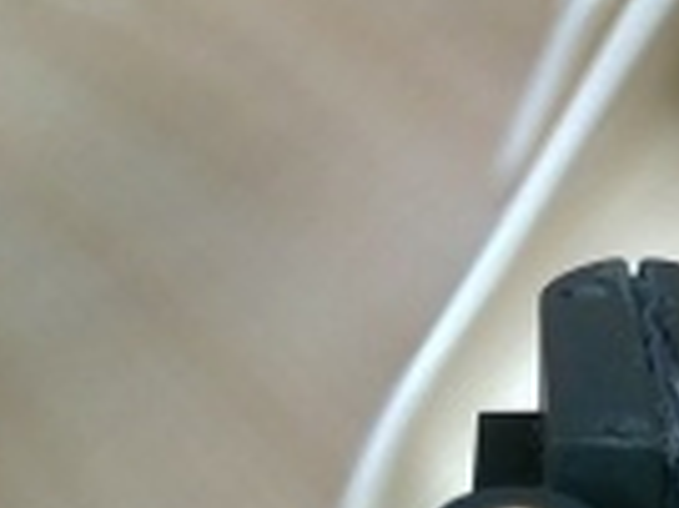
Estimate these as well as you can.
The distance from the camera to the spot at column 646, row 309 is 100 mm.
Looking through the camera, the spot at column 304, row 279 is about 259 mm away.
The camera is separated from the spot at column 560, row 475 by 78 mm.
